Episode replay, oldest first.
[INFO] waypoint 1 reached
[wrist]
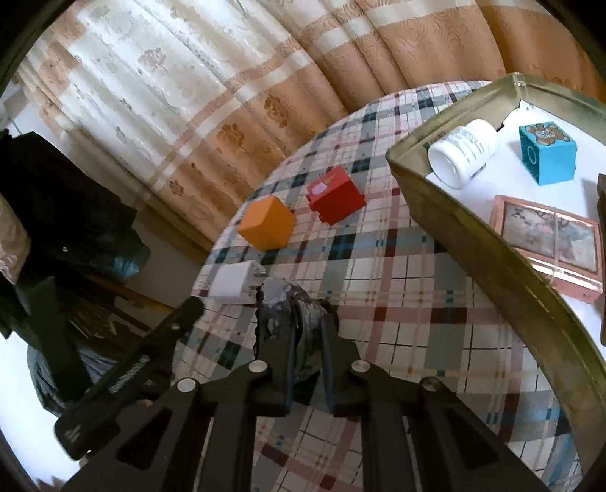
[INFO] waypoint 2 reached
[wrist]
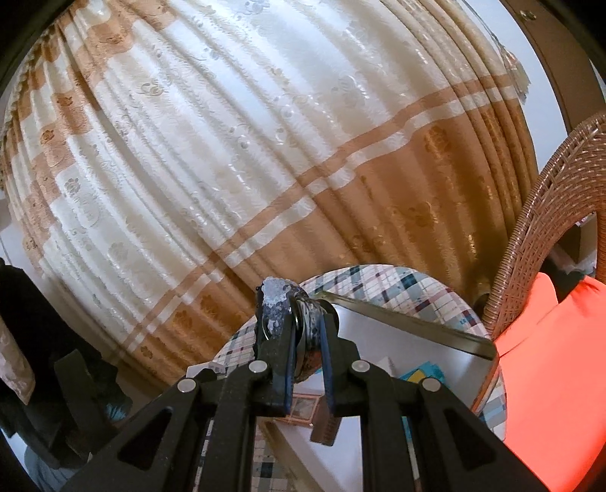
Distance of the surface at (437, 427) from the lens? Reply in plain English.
From the viewpoint of this photo, the surface at (437, 427) is 45mm away.
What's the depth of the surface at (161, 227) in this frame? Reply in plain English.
The distance between the lens and the surface at (161, 227) is 580mm.
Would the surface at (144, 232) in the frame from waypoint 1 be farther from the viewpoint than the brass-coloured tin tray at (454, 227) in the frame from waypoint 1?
Yes.
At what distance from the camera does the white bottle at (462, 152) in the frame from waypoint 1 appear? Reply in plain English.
The camera sees the white bottle at (462, 152) in the frame from waypoint 1 at a depth of 110mm.
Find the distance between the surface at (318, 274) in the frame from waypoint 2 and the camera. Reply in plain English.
The surface at (318, 274) in the frame from waypoint 2 has a depth from the camera of 560mm.
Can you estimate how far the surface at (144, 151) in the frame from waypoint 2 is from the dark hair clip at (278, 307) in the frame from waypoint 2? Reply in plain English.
The segment joining the dark hair clip at (278, 307) in the frame from waypoint 2 and the surface at (144, 151) in the frame from waypoint 2 has a length of 586mm.
